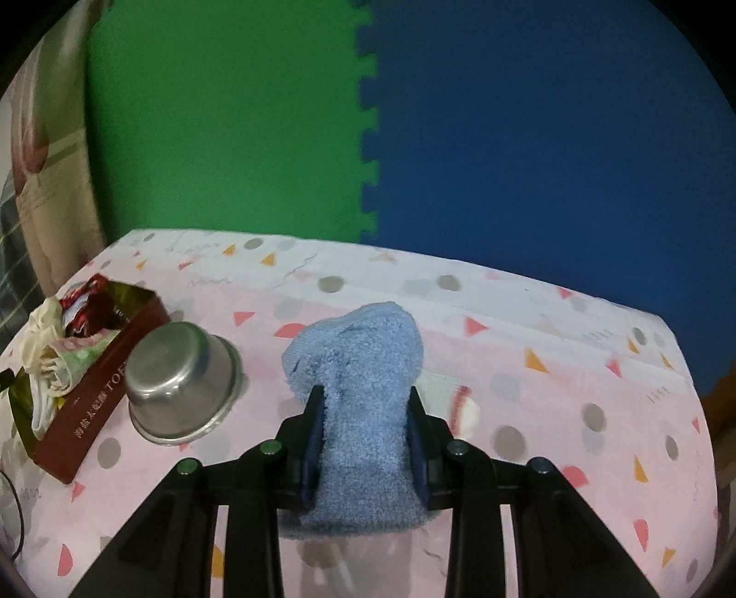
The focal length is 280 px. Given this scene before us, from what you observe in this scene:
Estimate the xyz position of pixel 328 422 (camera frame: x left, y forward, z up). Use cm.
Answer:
(1.2, 9.4, -3.7)

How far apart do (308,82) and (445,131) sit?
7.45 inches

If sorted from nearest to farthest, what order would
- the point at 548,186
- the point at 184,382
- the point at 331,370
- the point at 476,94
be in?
1. the point at 331,370
2. the point at 184,382
3. the point at 476,94
4. the point at 548,186

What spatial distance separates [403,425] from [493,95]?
34.5 cm

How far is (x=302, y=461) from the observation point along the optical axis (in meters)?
0.071

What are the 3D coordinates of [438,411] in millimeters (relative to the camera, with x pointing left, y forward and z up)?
(-59, 206, -74)

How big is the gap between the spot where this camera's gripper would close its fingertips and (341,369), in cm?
2.6

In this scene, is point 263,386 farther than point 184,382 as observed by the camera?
Yes

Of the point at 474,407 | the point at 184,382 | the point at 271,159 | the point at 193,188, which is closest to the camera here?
the point at 184,382

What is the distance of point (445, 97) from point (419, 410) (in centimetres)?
33.3

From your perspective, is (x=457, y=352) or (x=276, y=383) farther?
(x=457, y=352)

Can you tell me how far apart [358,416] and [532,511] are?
0.210 feet

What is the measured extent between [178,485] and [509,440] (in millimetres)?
214

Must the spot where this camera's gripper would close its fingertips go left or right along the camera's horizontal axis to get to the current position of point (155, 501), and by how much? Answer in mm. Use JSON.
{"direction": "left", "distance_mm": 55}

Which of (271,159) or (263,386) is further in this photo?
(271,159)

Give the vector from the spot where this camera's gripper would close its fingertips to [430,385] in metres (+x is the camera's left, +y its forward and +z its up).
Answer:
(-0.055, 0.095, -0.021)

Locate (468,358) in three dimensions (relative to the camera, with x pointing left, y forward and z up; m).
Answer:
(-0.098, 0.245, -0.039)

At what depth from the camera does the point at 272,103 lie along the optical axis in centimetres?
29.9

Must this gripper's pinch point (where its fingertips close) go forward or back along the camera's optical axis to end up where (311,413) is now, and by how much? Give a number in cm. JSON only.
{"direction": "back", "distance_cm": 3.8}

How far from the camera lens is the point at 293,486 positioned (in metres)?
0.064

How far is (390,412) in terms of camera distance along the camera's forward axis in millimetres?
94

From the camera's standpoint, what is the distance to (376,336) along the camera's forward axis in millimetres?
121

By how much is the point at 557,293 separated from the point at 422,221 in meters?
0.213

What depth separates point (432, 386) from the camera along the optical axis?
22.4cm

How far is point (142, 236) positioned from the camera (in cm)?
48.5

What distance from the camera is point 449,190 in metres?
0.320

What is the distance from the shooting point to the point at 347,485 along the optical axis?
3.01 inches
